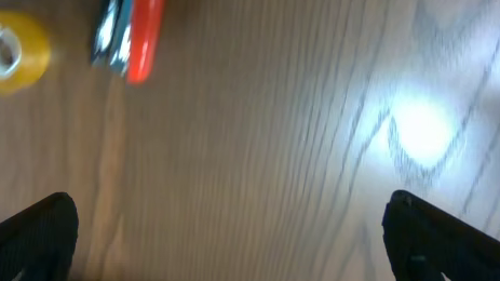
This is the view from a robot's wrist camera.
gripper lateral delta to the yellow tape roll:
16.3cm left
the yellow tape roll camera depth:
25.3cm
